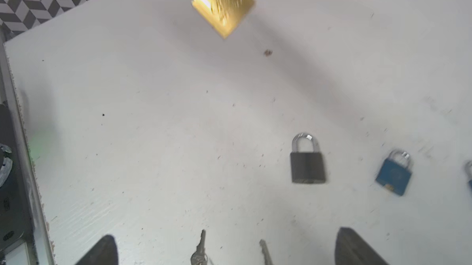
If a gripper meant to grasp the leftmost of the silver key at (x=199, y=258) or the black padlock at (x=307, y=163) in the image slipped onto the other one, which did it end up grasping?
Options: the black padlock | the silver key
the black padlock
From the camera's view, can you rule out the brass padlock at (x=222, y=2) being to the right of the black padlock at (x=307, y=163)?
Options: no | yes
yes
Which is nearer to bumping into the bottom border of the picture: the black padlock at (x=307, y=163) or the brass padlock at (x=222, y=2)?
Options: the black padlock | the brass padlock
the black padlock
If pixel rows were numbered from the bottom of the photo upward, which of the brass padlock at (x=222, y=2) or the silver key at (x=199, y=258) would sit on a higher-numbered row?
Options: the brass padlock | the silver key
the brass padlock
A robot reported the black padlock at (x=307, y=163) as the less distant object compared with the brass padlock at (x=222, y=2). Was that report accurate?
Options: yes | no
no
